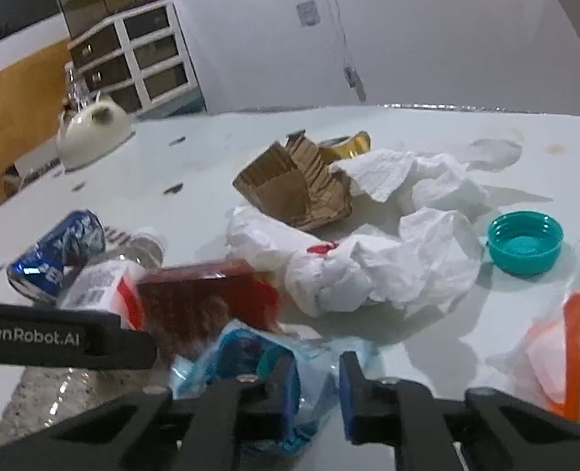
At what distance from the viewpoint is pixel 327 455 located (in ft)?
0.584

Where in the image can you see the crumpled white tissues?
[393,259]

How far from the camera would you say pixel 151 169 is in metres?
0.639

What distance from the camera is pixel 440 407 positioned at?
8.0cm

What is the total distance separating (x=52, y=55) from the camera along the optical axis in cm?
136.1

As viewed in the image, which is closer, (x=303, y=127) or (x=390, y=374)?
(x=390, y=374)

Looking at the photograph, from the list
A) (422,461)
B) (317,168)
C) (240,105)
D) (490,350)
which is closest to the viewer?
(422,461)

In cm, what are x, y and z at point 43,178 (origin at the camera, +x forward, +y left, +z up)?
(89.0, 58.2, 13.9)

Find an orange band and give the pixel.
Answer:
(575, 355)

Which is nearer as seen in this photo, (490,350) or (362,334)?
(490,350)

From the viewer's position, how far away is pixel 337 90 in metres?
0.950

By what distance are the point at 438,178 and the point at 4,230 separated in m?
0.735

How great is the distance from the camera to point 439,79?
0.771 metres

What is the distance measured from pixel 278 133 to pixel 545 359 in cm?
49.4

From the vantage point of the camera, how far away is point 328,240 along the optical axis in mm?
329

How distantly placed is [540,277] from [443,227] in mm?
71

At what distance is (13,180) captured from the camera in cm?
111.4

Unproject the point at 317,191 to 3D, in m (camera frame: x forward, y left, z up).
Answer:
(0.337, -0.022, 0.035)

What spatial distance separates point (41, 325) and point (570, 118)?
50.0 centimetres
